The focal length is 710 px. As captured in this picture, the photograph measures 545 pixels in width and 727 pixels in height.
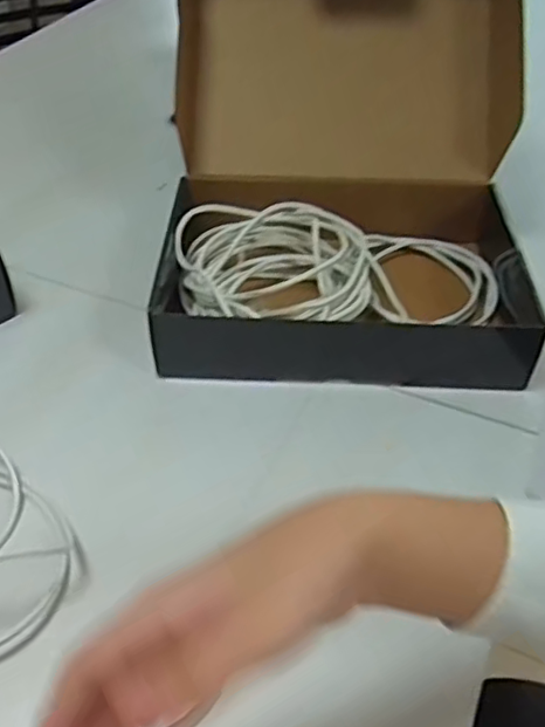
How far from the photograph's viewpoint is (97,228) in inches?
31.47

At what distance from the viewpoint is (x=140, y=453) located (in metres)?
0.616

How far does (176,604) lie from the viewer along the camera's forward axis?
0.928ft

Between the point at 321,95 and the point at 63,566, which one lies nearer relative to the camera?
the point at 63,566

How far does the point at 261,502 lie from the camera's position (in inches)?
24.08

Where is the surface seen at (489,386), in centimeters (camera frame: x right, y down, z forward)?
(19.4, 2.1, 64.9)

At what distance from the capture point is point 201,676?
0.275 metres

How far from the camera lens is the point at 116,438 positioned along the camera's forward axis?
0.623 meters

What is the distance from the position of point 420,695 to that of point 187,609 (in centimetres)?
23.6

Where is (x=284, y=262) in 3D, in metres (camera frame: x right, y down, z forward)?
(0.013, -0.106, 0.745)

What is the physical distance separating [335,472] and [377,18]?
50.5cm

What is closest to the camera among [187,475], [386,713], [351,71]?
[386,713]

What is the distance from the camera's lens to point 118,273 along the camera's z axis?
2.565 ft

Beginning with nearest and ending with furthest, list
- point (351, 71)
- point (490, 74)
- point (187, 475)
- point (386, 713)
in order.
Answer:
point (386, 713)
point (187, 475)
point (490, 74)
point (351, 71)

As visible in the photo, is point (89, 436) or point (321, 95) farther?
point (321, 95)

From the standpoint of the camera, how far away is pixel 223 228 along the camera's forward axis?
2.422 ft

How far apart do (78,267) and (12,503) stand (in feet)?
0.999

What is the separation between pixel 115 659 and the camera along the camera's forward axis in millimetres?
285

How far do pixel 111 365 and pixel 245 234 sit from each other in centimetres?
20.9

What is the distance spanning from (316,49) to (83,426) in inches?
20.23

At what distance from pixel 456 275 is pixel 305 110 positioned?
283mm

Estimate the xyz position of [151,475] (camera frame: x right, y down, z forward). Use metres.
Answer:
(-0.104, 0.096, 0.611)

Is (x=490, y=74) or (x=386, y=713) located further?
(x=490, y=74)
